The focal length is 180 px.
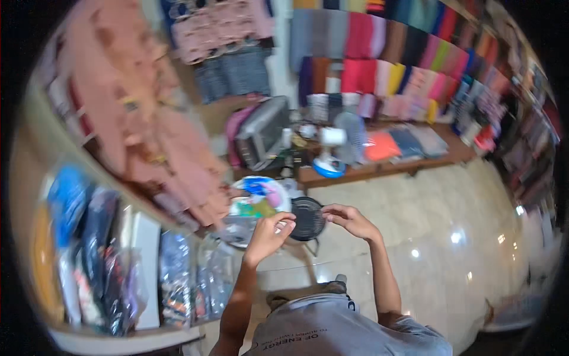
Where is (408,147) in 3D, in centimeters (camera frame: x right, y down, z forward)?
(109.0, -34.5, 138.4)

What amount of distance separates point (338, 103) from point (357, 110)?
0.582ft

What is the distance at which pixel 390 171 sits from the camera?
1.554 m

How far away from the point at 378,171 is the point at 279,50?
4.311 feet

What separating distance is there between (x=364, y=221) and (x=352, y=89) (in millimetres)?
1255

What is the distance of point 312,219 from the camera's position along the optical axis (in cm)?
104.4

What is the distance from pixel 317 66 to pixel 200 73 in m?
0.797

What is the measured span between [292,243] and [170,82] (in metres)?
1.443

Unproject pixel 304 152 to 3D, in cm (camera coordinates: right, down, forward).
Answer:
(12.6, -25.5, 143.3)

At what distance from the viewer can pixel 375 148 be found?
56.48 inches

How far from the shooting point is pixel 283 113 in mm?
1205

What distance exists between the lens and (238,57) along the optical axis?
33.18 inches

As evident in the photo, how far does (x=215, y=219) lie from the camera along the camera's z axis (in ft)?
3.002

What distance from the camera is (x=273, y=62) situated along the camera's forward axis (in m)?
0.903

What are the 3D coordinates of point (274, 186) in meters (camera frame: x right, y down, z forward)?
(-0.082, 0.010, 1.076)

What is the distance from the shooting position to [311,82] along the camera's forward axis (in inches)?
48.56

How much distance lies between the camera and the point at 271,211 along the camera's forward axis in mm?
1008

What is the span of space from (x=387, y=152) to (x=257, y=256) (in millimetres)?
1489
